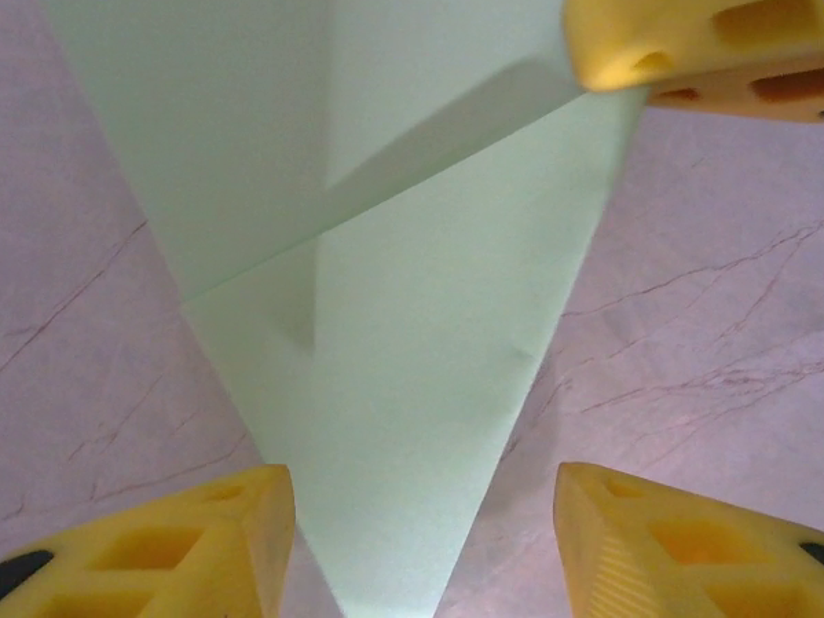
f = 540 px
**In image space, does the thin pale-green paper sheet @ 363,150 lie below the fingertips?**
No.

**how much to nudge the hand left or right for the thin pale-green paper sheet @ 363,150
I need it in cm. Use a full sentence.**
The left-right offset of the thin pale-green paper sheet @ 363,150 with respect to the end effector is 1.3 centimetres to the left.

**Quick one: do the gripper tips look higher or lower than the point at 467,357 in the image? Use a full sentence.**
The gripper tips are lower in the image.

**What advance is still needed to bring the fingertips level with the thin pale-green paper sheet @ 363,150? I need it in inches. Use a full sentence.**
Along the gripper's pointing direction, the thin pale-green paper sheet @ 363,150 lies ahead of the fingertips by 2.3 inches.

